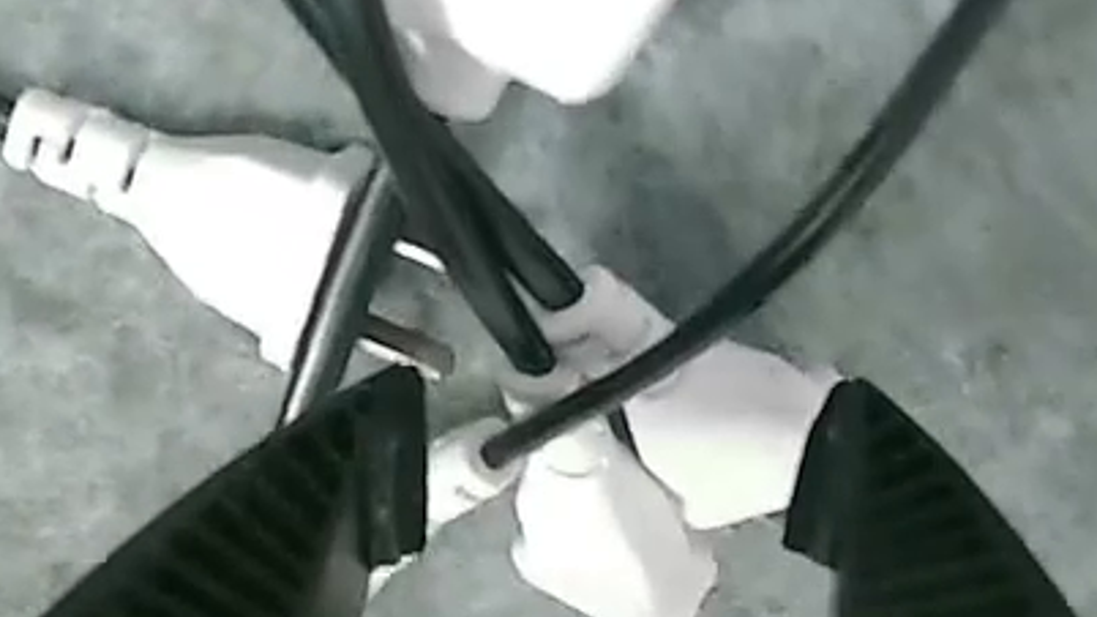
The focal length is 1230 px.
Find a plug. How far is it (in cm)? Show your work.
Location: (236, 211)
Edges: (5, 130), (327, 260)
Apparent span = sqrt((327 - 5)^2 + (260 - 130)^2) = 347 px
Physical span: about 3.8 cm
Distance from the camera = focal length * physical span / apparent span = 1230 * 3.8 / 347 = 13.5 cm
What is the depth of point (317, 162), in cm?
13.1
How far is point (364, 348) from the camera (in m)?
0.146
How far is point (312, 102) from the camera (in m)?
0.133
